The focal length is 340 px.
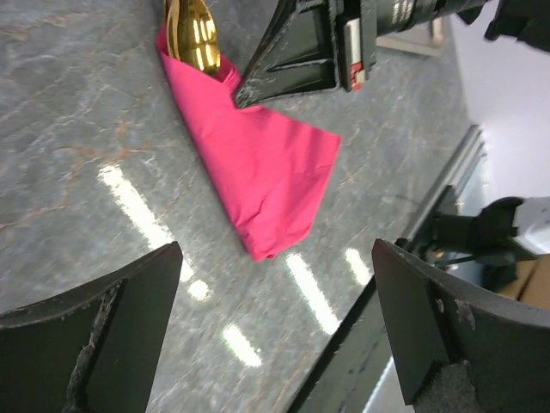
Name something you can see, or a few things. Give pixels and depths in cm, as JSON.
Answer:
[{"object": "paper napkin", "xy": [259, 164], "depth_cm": 29.5}]

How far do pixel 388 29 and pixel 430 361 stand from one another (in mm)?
227

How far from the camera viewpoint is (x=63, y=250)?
20.8 cm

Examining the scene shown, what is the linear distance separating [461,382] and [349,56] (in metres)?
0.213

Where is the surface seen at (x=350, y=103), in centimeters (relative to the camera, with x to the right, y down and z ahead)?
(8.4, -12.5, 40.3)

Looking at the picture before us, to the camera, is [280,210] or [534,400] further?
[280,210]

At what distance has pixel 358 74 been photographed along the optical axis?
0.241 metres

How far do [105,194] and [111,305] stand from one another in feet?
0.515

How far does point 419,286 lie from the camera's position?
0.332ft

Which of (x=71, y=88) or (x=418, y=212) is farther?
(x=418, y=212)

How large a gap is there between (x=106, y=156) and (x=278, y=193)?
145 millimetres

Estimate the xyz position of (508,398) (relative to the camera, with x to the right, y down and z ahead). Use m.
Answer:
(0.044, 0.037, 0.064)

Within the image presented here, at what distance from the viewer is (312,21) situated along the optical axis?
233mm

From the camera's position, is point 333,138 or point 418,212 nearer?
point 333,138

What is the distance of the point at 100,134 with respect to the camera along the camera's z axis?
21.9 cm

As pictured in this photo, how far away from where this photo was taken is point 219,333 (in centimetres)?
29.2

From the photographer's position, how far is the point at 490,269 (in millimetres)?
757

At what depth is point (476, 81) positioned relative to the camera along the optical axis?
0.660 meters
